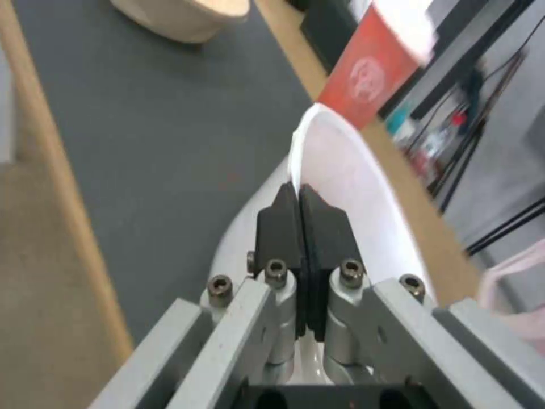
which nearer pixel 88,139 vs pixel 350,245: pixel 350,245
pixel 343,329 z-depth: 0.089 m
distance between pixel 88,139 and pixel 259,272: 0.216 m
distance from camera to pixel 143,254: 0.220 m
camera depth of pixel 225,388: 0.058 m
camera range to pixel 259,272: 0.094 m
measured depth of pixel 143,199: 0.240 m
